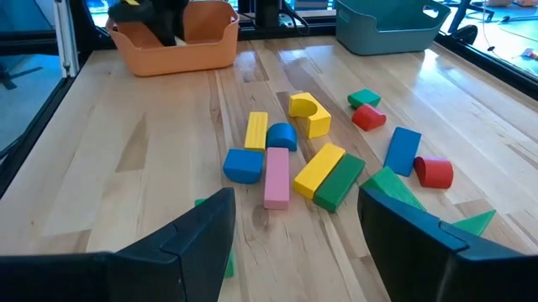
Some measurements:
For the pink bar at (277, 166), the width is 2.3cm.
